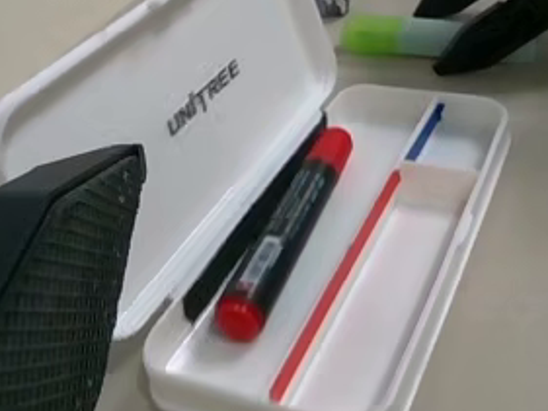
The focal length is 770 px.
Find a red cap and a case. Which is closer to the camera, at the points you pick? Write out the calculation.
Red cap: pixel (240, 320), depth: about 25.8 cm
Case: pixel (215, 74), depth: about 30.3 cm
Depths: 25.8 < 30.3
Answer: red cap
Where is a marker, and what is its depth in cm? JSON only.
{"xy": [258, 281], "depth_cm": 26.8}
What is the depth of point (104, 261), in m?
0.088
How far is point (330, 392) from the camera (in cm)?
24.0
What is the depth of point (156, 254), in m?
0.267
